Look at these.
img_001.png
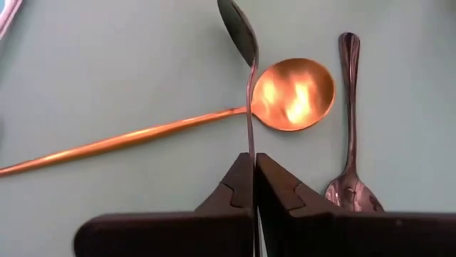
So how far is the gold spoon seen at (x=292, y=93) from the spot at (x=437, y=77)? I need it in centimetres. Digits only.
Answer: 13.4
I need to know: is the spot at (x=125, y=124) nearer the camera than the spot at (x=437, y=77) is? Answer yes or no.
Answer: yes
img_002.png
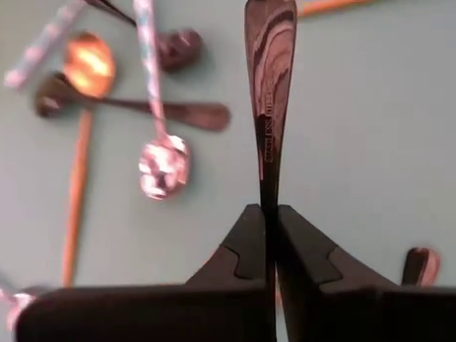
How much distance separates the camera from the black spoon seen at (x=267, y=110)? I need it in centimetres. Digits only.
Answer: 9.0
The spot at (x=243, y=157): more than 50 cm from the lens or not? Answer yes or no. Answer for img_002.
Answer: no
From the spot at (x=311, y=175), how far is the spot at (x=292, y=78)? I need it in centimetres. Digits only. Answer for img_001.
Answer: 6.4
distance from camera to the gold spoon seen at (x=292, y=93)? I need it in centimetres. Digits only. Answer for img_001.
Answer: 14.6
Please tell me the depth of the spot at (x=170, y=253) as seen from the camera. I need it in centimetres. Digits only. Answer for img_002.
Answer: 22.9
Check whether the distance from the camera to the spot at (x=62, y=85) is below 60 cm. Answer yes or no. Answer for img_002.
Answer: yes
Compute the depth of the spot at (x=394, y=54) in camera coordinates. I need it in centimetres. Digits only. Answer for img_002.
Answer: 19.6
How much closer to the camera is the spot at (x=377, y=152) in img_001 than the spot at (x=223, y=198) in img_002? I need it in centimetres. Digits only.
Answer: 6.4
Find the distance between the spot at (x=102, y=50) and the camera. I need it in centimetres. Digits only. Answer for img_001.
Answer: 17.1
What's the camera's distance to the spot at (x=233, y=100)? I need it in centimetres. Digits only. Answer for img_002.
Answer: 23.2
